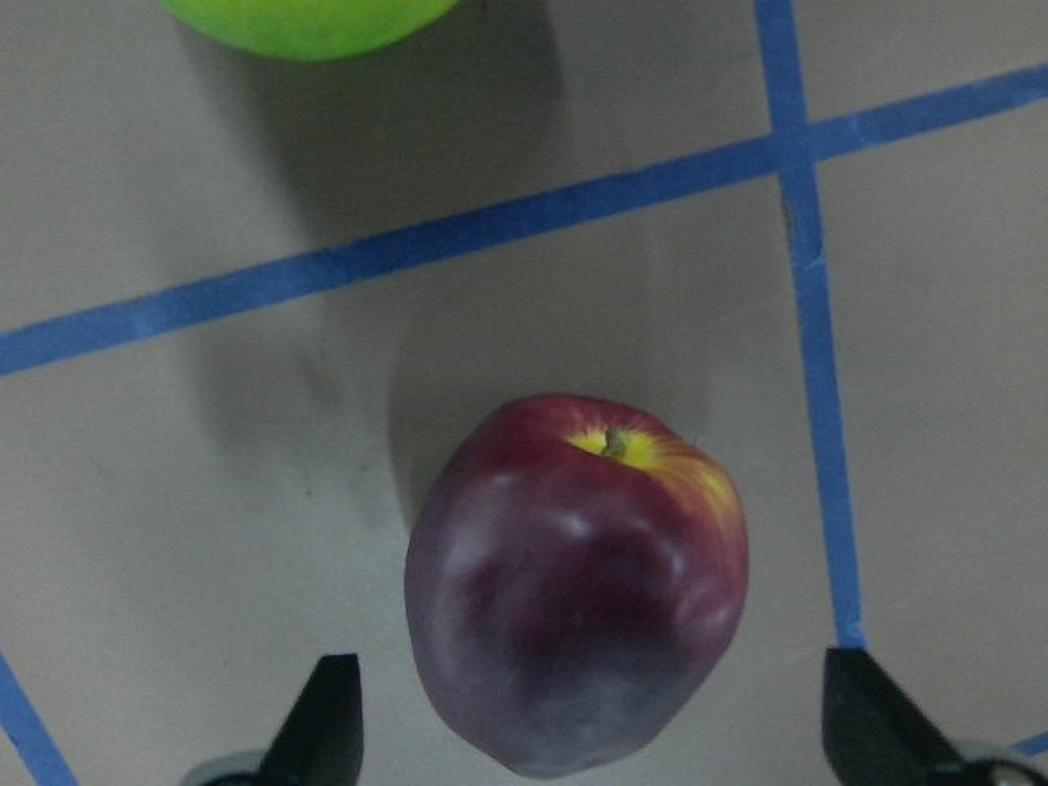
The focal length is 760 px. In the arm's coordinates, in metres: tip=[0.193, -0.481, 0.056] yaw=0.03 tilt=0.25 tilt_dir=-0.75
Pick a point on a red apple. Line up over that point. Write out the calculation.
Red apple: pixel (577, 572)
Spot straight below the gripper: (587, 668)
Offset right in the picture ≈ -0.004 m
Offset up in the picture ≈ 0.025 m
Picture right, in the arm's axes = (cos(yaw), sin(yaw)) = (cos(0.03), sin(0.03)) = (1.000, 0.030)
Picture up, in the arm's axes = (-sin(yaw), cos(yaw)) = (-0.030, 1.000)
Move = offset right × picture right + offset up × picture up = -0.004 × (1.000, 0.030) + 0.025 × (-0.030, 1.000) = (-0.005, 0.025) m
Target = tip + move = (0.193, -0.481) + (-0.005, 0.025) = (0.188, -0.456) m
Length of the move = √((-0.005)² + 0.025²) = 0.025 m
Lined up to begin with (within 0.02 m)? 0.025 ≥ 0.02, so no
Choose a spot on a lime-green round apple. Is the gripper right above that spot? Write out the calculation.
Lime-green round apple: pixel (279, 28)
Spot straight below the gripper: (587, 668)
Offset right in the picture ≈ -0.050 m
Offset up in the picture ≈ 0.124 m
Picture right, in the arm's axes = (cos(yaw), sin(yaw)) = (cos(0.03), sin(0.03)) = (1.000, 0.030)
Picture up, in the arm's axes = (-sin(yaw), cos(yaw)) = (-0.030, 1.000)
Move = offset right × picture right + offset up × picture up = -0.050 × (1.000, 0.030) + 0.124 × (-0.030, 1.000) = (-0.054, 0.122) m
Target = tip + move = (0.193, -0.481) + (-0.054, 0.122) = (0.139, -0.359) m
Length of the move = √((-0.054)² + 0.122²) = 0.133 m
Lined up (within 0.02 m)? 0.133 ≥ 0.02, so no
